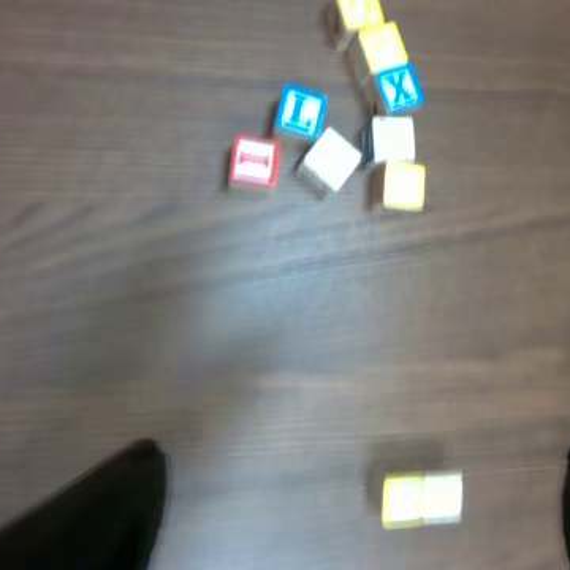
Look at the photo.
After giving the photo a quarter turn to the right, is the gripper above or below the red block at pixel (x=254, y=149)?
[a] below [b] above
a
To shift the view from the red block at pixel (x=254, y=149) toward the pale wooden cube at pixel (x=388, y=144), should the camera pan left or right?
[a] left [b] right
b
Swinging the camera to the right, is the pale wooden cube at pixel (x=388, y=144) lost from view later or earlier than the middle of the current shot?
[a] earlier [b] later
b
